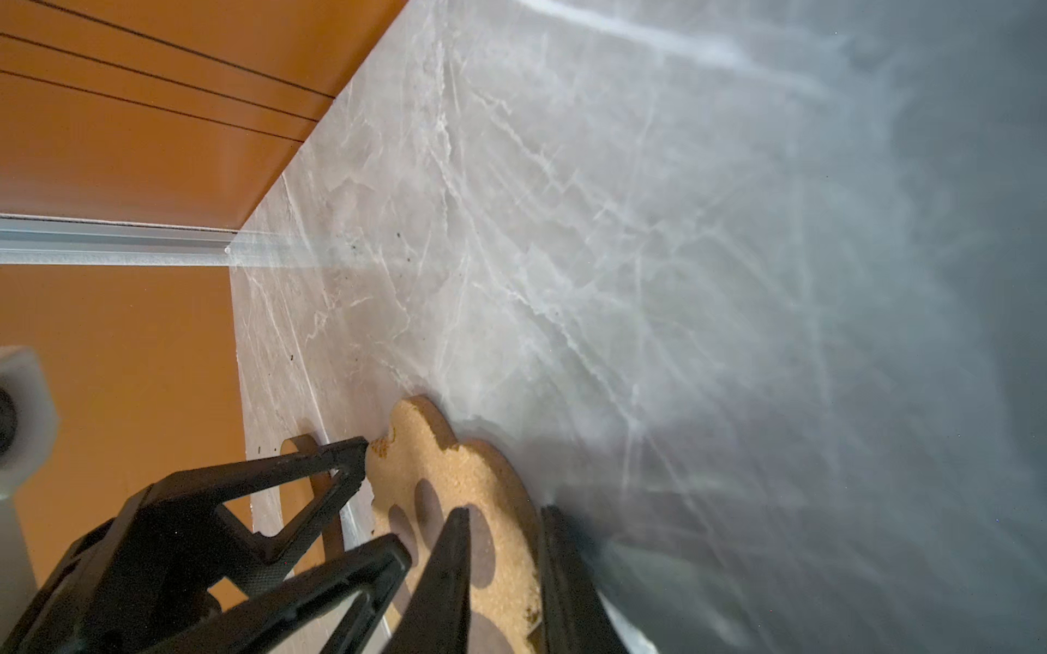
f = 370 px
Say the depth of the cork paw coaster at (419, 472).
135 millimeters.
